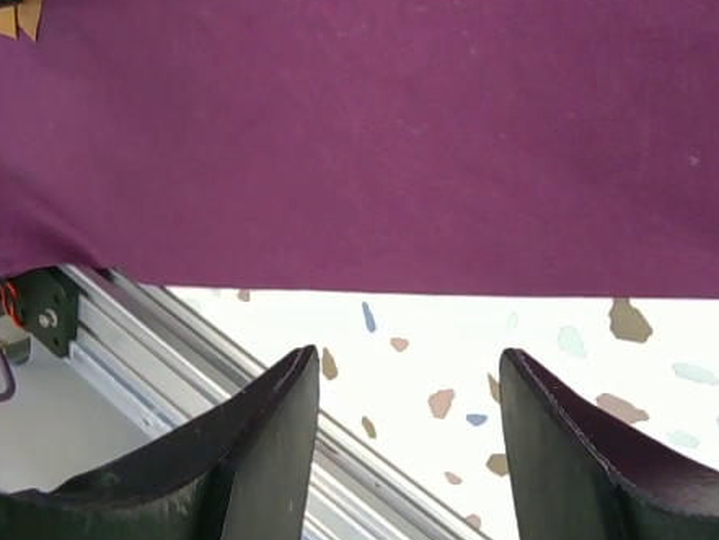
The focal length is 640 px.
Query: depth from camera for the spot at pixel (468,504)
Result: 31.0 centimetres
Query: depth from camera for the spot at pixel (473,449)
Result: 29.7 centimetres
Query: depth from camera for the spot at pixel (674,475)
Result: 7.4 centimetres
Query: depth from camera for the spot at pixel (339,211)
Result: 29.5 centimetres
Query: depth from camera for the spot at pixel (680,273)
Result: 21.3 centimetres
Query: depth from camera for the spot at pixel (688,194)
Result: 20.4 centimetres
